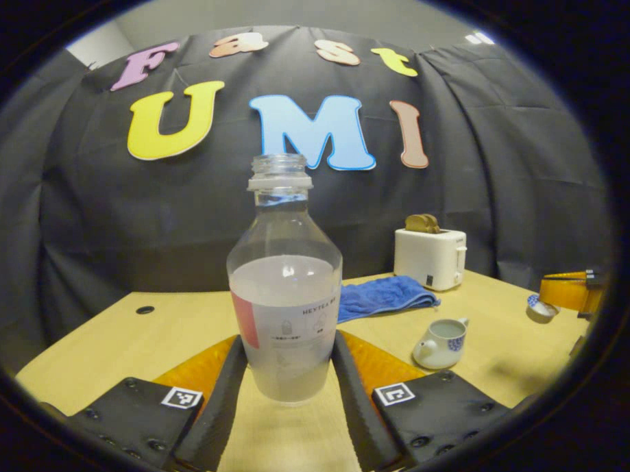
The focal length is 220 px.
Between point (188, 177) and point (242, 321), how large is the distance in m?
0.588

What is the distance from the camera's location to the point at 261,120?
0.565 m

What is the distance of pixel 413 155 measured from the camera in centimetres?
72.5

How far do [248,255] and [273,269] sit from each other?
1.5 centimetres

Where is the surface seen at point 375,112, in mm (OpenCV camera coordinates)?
(241, -512, 663)

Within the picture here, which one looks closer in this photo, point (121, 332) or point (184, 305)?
point (121, 332)

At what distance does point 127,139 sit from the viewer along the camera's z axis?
1.447ft

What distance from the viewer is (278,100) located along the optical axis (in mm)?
568

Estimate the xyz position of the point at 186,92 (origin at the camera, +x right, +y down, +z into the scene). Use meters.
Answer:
(-0.398, -0.555, 0.477)

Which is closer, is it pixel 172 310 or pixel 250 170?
pixel 172 310

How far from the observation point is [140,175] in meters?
0.478

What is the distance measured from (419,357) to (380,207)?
0.555 metres

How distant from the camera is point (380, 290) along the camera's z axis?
1.730ft

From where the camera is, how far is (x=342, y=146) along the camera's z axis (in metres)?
0.640

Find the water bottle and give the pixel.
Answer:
[284,297]

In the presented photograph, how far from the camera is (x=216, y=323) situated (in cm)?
41.7

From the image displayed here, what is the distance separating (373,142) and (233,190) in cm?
49.7
